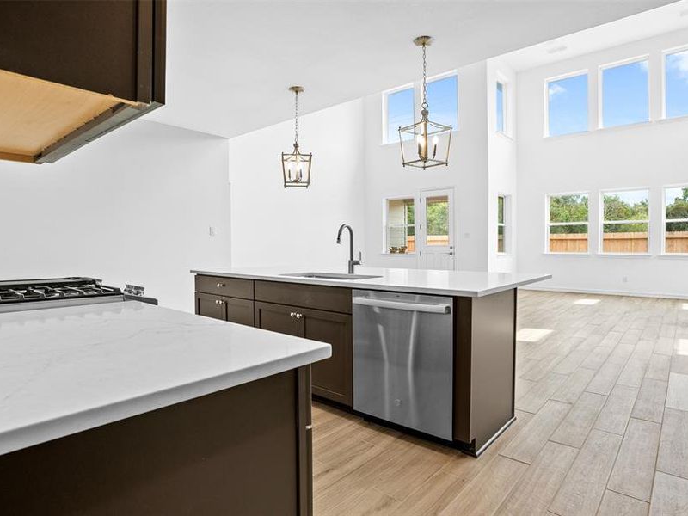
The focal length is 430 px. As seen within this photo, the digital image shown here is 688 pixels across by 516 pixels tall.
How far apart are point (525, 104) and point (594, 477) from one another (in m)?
8.47

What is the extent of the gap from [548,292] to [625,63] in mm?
4441

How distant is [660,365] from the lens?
3546 millimetres

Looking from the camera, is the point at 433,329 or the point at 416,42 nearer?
the point at 433,329

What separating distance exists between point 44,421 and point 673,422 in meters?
3.07

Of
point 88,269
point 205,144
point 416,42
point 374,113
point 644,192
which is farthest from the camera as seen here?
point 374,113

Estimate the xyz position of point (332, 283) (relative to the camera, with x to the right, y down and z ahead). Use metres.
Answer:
(-0.07, 0.15, 2.51)

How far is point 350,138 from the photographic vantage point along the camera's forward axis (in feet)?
29.2

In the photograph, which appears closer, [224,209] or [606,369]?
[606,369]

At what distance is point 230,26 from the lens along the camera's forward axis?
2.74 metres

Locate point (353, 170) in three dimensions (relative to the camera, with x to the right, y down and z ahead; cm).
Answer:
(19, -183, 900)

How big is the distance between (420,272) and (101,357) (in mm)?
2268

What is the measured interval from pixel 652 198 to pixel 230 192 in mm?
7199

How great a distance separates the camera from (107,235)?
4.42 m

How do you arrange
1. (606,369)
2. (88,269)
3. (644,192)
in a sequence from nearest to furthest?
(606,369), (88,269), (644,192)

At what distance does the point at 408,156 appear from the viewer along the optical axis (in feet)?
27.9

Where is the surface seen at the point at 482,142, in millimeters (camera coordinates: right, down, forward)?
(2493, -2076, 7677)

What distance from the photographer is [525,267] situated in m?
8.94

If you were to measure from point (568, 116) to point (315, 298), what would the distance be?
8.01 meters

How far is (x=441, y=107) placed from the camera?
8.43 metres

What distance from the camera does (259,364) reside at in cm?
79

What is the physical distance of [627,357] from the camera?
12.5 feet

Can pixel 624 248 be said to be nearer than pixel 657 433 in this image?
No
